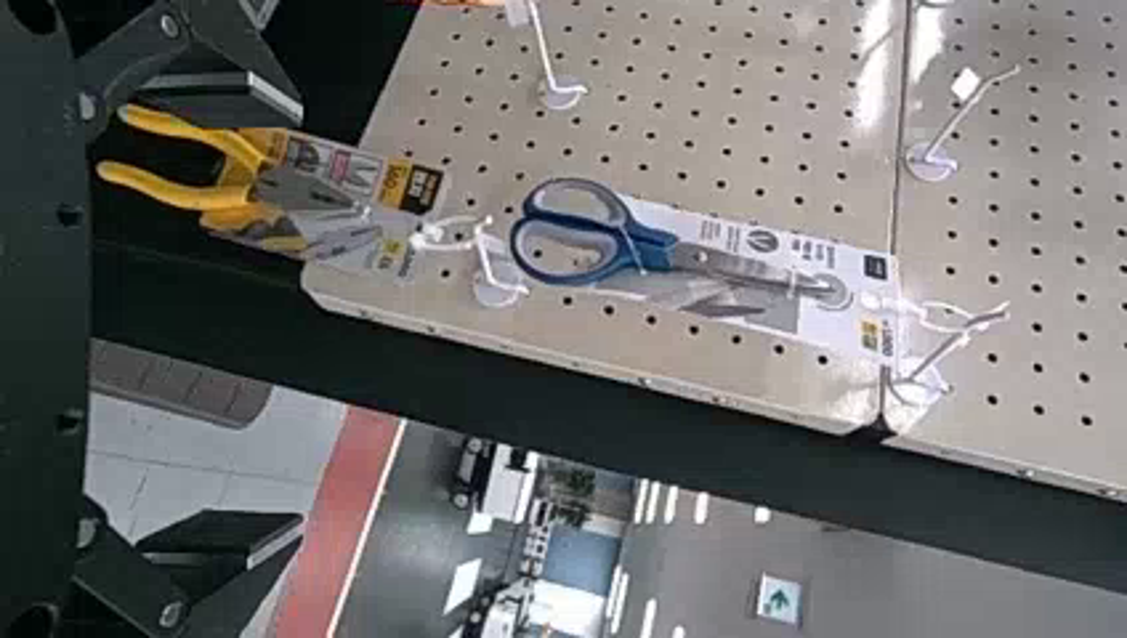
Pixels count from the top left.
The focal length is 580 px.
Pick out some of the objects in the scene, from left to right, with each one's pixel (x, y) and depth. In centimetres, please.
- yellow-handled pliers: [256, 208]; 32.4 cm
- white metal hook: [485, 243]; 32.2 cm
- white metal hook: [554, 91]; 44.5 cm
- blue-handled scissors: [620, 240]; 30.6 cm
- white metal hook: [926, 160]; 42.5 cm
- white metal hook: [958, 338]; 30.9 cm

